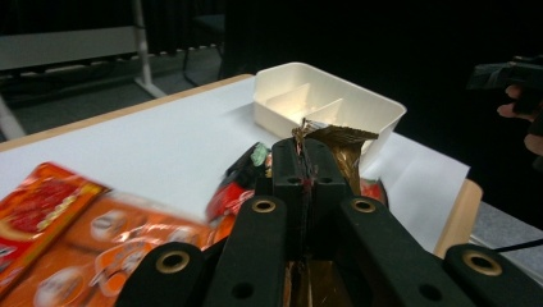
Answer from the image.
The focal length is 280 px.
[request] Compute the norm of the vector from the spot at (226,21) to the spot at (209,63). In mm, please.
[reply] 910 mm
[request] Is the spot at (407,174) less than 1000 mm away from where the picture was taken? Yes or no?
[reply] yes
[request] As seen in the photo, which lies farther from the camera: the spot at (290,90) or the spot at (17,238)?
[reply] the spot at (290,90)
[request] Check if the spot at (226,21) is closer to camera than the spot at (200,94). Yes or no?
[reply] no
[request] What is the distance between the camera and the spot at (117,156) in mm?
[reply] 398 mm
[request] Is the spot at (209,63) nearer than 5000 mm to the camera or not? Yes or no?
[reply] yes
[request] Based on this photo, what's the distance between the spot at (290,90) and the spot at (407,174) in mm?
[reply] 266 mm
